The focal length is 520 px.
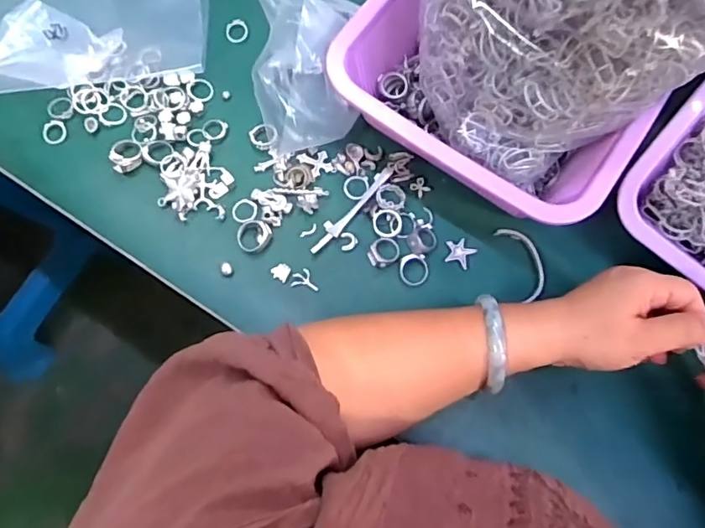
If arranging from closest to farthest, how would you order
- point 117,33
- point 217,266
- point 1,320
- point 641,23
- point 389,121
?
point 641,23, point 389,121, point 217,266, point 117,33, point 1,320

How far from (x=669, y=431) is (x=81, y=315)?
1.037 meters

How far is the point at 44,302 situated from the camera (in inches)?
39.38

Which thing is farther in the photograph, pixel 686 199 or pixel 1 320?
pixel 1 320

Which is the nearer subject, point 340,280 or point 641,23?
point 641,23

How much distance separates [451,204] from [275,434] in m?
0.255

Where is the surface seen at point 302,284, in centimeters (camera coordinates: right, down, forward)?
(-4.0, 1.6, 41.2)

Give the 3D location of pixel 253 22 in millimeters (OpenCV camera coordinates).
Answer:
(-92, -225, 483)

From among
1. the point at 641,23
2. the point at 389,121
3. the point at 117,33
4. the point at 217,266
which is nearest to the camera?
the point at 641,23

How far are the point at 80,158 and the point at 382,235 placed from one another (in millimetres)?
262

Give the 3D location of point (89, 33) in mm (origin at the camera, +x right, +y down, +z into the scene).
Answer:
(-234, -205, 462)

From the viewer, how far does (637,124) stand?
1.224 feet

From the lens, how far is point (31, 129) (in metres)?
0.440

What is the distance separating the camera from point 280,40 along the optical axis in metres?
0.427

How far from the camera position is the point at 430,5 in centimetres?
36.1

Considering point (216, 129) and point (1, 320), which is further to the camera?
point (1, 320)

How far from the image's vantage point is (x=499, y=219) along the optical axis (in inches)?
17.00

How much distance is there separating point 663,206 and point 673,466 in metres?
0.196

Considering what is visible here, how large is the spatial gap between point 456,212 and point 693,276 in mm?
178

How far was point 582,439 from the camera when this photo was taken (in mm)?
397

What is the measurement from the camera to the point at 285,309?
1.334ft

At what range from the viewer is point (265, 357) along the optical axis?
1.005 feet

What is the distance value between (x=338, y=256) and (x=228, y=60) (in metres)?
0.211
